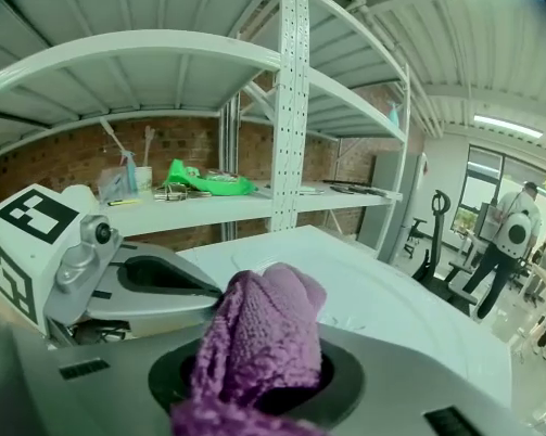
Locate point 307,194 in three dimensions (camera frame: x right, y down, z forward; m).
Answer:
(0.133, -0.090, 0.624)

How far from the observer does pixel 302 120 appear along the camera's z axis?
471mm

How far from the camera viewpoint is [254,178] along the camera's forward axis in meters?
1.17

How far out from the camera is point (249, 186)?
1.729 ft

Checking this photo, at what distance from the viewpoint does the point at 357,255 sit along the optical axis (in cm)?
27.2

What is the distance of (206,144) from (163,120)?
29.0 centimetres

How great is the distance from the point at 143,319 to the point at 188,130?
1.05 metres

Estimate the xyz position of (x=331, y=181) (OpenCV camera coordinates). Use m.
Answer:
(0.469, -0.295, 1.285)

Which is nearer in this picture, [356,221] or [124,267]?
[124,267]

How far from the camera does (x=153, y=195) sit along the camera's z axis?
457mm

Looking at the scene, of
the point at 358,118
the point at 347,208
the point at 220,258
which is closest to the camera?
the point at 220,258

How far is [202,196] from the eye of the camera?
0.46 metres

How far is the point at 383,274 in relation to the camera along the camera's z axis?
21.7 cm

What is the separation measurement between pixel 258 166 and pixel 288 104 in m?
0.75

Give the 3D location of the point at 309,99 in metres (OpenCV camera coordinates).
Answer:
(0.172, -0.539, 0.664)

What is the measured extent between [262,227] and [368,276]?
1.11 meters

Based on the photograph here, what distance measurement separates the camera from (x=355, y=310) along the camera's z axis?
152mm

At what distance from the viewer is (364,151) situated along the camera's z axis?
1829 millimetres

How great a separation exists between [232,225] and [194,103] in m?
0.76

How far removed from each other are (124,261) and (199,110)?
95.1 cm

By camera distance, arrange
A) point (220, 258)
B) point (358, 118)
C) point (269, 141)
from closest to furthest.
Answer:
point (220, 258), point (358, 118), point (269, 141)

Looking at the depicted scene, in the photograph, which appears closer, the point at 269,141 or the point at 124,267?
the point at 124,267

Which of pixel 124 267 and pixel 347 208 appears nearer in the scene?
pixel 124 267
